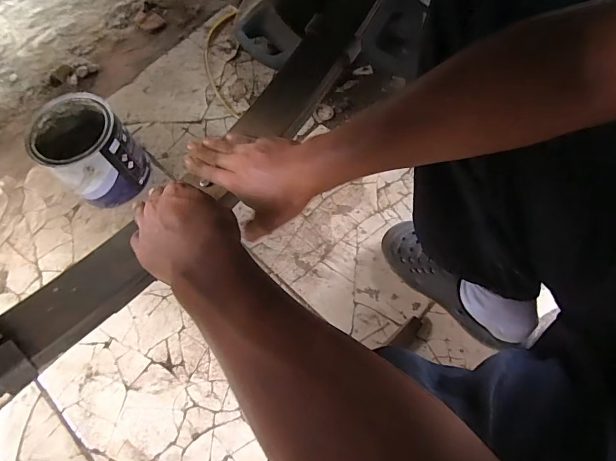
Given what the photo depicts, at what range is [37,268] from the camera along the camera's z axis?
2.327 feet

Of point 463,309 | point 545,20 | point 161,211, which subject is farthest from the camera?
point 463,309

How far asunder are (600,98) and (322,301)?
492 millimetres

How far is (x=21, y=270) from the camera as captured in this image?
2.322 feet

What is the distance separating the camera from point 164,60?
2.882 ft

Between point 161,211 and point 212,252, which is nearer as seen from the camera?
point 212,252

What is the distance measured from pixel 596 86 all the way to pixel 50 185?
85.9cm

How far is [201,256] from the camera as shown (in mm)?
273

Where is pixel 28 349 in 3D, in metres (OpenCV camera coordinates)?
(-0.260, 0.111, 0.364)

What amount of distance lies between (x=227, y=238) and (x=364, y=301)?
416 millimetres

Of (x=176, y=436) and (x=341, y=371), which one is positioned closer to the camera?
(x=341, y=371)

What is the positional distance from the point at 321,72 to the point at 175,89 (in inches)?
17.36

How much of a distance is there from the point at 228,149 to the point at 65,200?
18.24 inches

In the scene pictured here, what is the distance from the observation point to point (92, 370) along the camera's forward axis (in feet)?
2.11

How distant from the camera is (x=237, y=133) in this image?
502 mm

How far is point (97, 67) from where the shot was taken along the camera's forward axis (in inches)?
34.14

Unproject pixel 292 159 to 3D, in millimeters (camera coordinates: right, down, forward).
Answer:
(-16, -74, 405)

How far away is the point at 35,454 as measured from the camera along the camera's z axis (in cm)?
58.8

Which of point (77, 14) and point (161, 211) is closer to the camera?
point (161, 211)

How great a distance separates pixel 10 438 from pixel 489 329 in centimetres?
73.6

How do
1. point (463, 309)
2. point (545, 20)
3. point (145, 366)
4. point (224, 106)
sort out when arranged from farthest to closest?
1. point (224, 106)
2. point (145, 366)
3. point (463, 309)
4. point (545, 20)

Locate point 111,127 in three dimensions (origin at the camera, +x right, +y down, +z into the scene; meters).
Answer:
(-0.328, -0.172, 0.654)

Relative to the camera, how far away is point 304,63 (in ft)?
1.77
